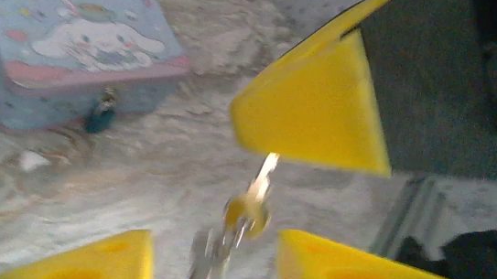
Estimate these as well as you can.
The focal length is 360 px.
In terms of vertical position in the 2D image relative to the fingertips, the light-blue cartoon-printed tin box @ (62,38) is further up.
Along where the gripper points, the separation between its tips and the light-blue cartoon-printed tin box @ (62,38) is 22.7cm.
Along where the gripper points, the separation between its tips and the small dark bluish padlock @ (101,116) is 23.2cm.
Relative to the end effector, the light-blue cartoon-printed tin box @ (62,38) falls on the left.
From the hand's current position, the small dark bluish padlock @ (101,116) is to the left.
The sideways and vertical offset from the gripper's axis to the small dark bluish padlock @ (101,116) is 10.4cm left and 7.4cm down.
